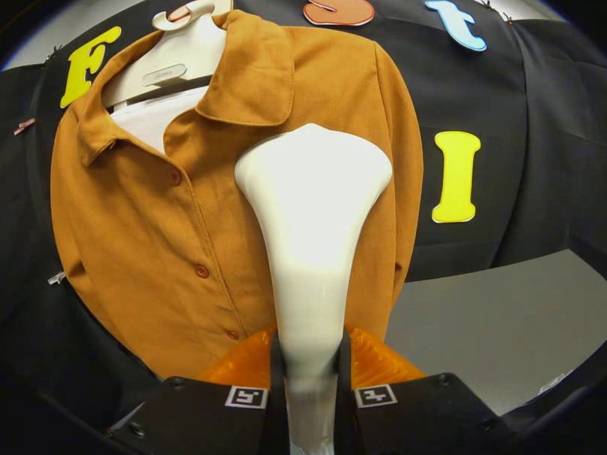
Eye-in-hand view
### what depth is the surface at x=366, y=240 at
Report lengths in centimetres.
19.1 centimetres

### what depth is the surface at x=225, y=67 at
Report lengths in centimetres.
12.6 centimetres

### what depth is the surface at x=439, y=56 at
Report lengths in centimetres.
44.5 centimetres

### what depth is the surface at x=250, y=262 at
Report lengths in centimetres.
20.4 centimetres

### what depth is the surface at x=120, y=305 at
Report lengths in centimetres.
22.5 centimetres

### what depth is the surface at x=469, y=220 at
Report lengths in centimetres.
68.9 centimetres

